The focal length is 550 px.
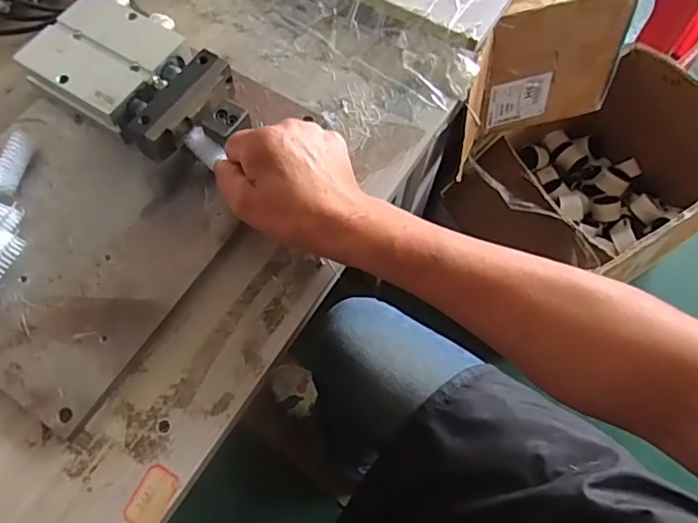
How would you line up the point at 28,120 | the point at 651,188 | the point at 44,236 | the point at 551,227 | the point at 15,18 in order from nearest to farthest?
the point at 44,236, the point at 28,120, the point at 15,18, the point at 551,227, the point at 651,188

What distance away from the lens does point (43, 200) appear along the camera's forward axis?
0.432 metres

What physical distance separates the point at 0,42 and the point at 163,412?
41.1cm

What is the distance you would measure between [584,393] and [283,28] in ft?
1.349

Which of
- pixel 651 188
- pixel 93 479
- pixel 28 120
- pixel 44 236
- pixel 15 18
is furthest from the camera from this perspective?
pixel 651 188

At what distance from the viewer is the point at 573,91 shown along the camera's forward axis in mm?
844

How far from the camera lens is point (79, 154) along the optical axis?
451 millimetres

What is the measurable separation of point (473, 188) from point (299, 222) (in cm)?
62.1

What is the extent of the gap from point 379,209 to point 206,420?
18.8 cm

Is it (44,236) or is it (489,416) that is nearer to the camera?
(44,236)

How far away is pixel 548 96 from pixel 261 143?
618 mm

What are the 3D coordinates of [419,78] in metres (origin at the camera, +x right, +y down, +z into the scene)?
(0.062, -0.167, 0.495)

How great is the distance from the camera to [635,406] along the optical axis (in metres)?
0.334

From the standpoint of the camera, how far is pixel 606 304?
1.074 feet

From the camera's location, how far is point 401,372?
524mm

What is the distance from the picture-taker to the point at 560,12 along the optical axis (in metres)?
0.714

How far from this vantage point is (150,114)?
0.419 m

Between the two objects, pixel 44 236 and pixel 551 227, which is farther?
pixel 551 227

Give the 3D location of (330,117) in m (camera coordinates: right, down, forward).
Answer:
(-0.018, -0.129, 0.482)

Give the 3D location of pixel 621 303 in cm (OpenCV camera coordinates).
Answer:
(15.9, 2.4, 33.1)

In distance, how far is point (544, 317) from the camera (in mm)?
338

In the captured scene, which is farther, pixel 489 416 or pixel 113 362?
pixel 489 416

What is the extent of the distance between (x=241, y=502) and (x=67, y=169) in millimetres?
799
